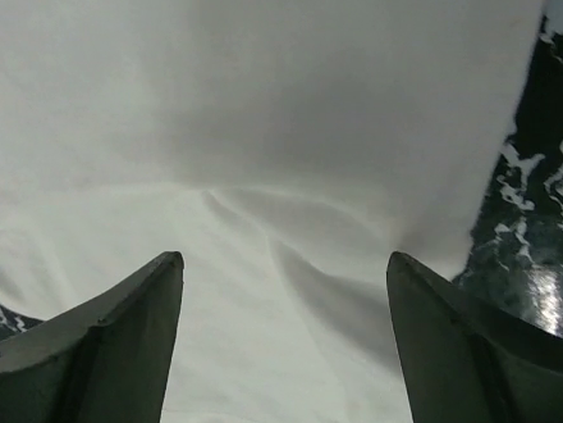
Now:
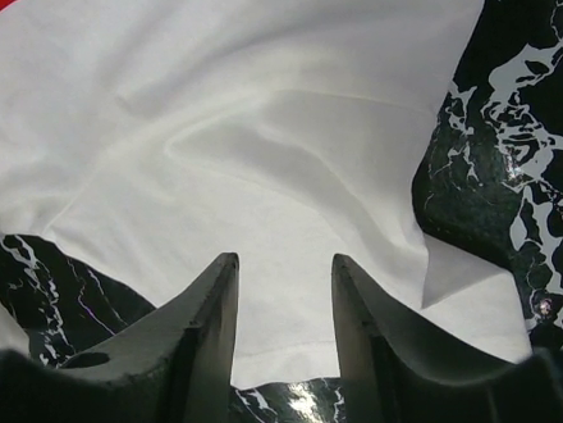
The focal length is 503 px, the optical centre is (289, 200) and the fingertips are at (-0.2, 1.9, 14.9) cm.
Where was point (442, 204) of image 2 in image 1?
[482, 283]
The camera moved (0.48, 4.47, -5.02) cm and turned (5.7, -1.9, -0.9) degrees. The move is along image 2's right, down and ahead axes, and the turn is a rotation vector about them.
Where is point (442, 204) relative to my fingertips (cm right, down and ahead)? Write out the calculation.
Same point in image 1: (482, 283)
Lens distortion: small
With the camera's turn undone = (482, 283) rotated by (-5.7, 1.9, 0.9) degrees = (504, 340)
Shift in y = 340 - 204 = 136 px
Pixels from centre = 340 - 200 = 140 px
Depth = (focal length * move down - pixels from centre * move ahead) / shift = (503 * 4.47 - 140 * (-5.02)) / 136 = (2248.41 - (-702.8)) / 136 = 2951.21 / 136 = 21.7 cm
Right of the camera = (x - centre x) * depth / focal length = (442 - 289) * 21.7 / 503 = 6.6 cm
Down from the camera = (y - centre y) * depth / focal length = (204 - 200) * 21.7 / 503 = 0.2 cm
From the fingertips = (right, down, depth) - fingertips = (6.6, 0.2, 21.7) - (-0.2, 1.9, 14.9) = (6.8, -1.7, 6.8) cm
Is that point where the fingertips would close? no
